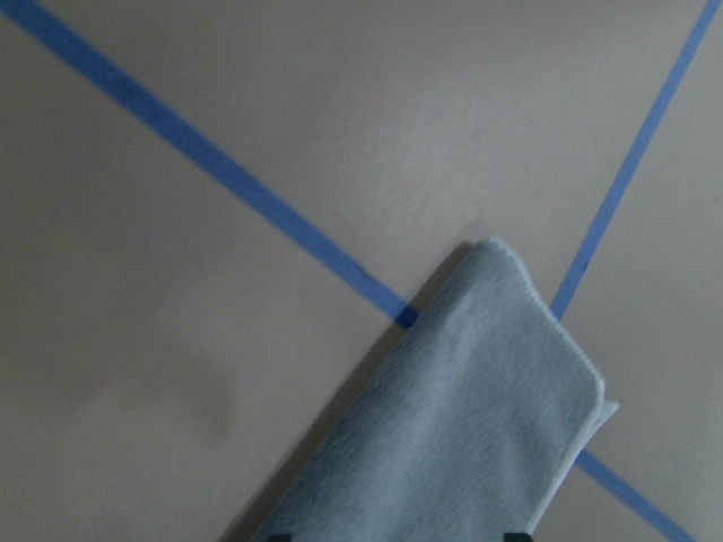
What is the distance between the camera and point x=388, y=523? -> 21.5 cm
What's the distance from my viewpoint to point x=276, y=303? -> 19.6 cm
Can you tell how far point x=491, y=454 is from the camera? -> 24.0 cm
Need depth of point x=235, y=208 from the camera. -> 18.9 cm
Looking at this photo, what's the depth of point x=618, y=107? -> 27.4 cm
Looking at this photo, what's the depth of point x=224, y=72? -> 18.6 cm
